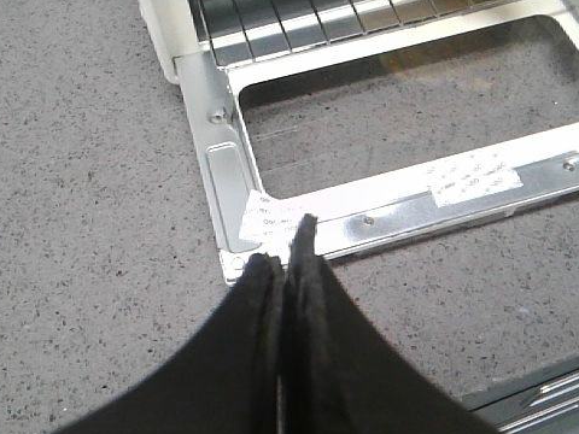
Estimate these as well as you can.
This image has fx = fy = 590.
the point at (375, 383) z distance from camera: 7.5 cm.
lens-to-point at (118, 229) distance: 36.8 cm.
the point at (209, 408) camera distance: 6.7 cm.
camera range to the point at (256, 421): 6.7 cm.
